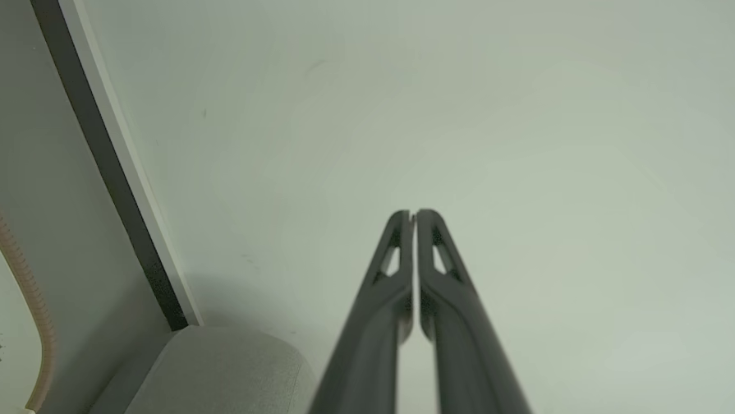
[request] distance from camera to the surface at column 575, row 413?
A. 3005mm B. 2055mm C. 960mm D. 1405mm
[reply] C
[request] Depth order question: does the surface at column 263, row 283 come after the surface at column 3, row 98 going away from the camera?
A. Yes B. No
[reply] A
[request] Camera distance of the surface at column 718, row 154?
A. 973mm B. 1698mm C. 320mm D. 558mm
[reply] D
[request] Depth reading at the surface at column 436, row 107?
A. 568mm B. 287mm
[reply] A
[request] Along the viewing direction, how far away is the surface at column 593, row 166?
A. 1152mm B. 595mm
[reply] B
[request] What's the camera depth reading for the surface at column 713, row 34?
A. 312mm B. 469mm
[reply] B
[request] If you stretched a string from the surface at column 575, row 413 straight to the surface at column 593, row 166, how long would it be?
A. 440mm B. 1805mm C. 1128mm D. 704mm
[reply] D
